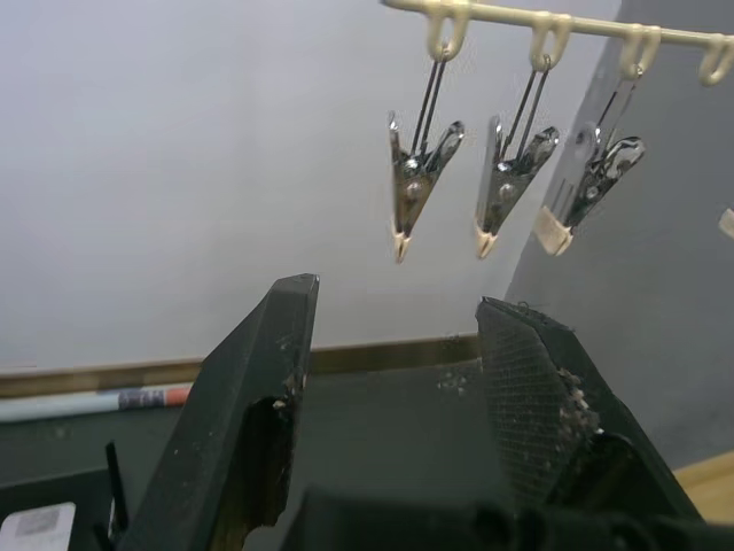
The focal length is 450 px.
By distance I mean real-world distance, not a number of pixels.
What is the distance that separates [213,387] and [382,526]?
0.116ft

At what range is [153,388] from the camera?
0.827 meters

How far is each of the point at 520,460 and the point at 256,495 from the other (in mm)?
44

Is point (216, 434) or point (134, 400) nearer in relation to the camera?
point (216, 434)

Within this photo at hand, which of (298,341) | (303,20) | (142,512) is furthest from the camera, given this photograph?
(303,20)

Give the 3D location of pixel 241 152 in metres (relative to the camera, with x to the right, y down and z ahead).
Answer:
(-0.178, -0.181, 0.654)

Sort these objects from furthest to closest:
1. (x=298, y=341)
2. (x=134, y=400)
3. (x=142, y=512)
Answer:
(x=134, y=400), (x=298, y=341), (x=142, y=512)

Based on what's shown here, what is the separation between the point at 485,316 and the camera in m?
0.102

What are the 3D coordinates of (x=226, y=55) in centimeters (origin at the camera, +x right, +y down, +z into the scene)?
(-17.5, -28.2, 57.0)

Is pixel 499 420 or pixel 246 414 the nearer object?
pixel 246 414

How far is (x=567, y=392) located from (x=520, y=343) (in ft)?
0.054

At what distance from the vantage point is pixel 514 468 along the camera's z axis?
0.078 m

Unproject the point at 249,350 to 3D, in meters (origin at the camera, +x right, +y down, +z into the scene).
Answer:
(-0.018, 0.011, 0.070)

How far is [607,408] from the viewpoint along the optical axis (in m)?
0.065

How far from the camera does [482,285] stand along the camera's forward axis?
0.942 meters

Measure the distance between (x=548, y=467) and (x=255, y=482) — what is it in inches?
1.75

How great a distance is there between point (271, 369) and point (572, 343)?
0.051m

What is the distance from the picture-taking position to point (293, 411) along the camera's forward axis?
6.4 centimetres

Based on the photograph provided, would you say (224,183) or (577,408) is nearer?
(577,408)

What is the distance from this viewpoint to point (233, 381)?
0.065 metres

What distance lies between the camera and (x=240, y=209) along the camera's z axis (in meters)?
0.709

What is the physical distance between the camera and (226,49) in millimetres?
566

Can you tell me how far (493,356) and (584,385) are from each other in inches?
1.03
